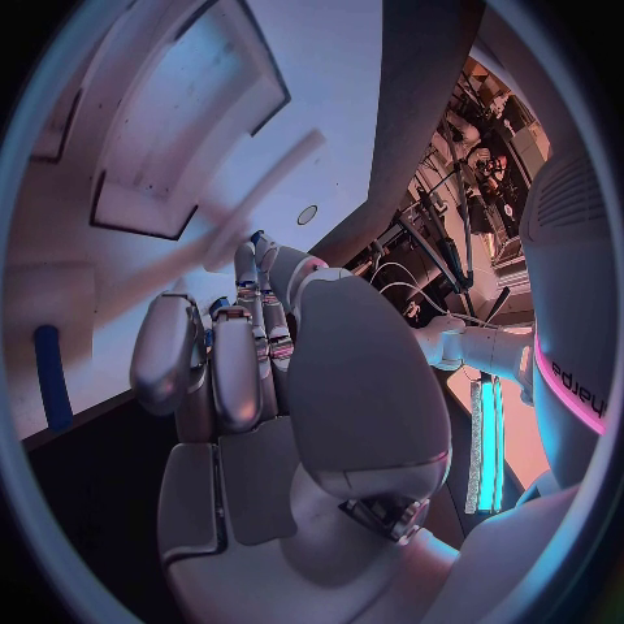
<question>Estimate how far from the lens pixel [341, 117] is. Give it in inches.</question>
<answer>About 3.2 in.</answer>
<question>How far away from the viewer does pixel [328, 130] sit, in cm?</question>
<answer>Roughly 8.6 cm.</answer>
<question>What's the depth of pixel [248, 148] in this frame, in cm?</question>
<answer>Close to 6.7 cm.</answer>
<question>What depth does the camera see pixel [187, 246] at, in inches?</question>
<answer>Close to 3.6 in.</answer>
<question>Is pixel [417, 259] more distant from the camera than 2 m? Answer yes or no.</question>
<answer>No</answer>
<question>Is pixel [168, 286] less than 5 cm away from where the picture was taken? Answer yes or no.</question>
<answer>No</answer>
